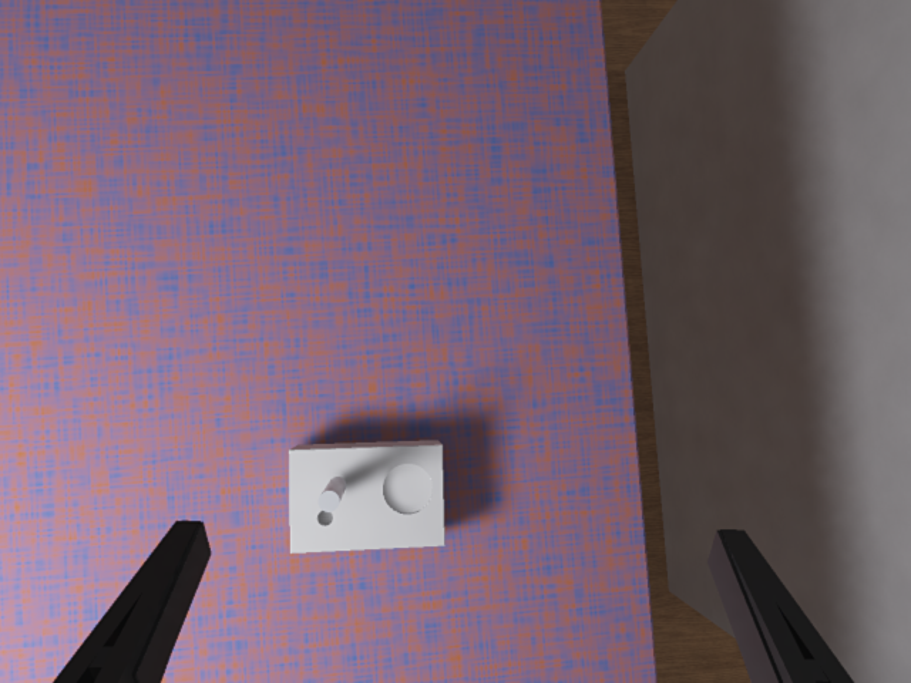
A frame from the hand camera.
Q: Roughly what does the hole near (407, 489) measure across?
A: 3.1 centimeters
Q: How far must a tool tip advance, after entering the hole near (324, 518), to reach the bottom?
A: 0.7 centimeters
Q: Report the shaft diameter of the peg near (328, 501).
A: 1.1 centimeters
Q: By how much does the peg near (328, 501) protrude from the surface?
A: 6.0 centimeters
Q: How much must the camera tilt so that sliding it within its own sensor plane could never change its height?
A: 7°
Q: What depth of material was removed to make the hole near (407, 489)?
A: 0.4 centimeters
